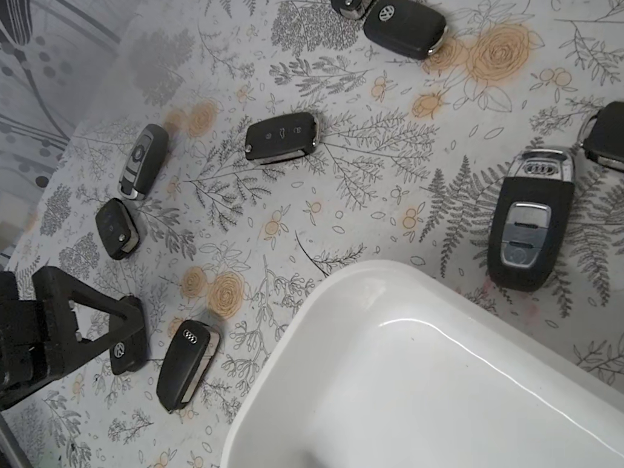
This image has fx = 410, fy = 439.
Checking: how far is the black fob near x=535, y=196 from my camera right now?
A: 0.07 meters B: 0.23 meters C: 0.13 meters
B
Roughly how long would you say the black fob near x=535, y=196 is?
A: 0.17 meters B: 0.08 meters
B
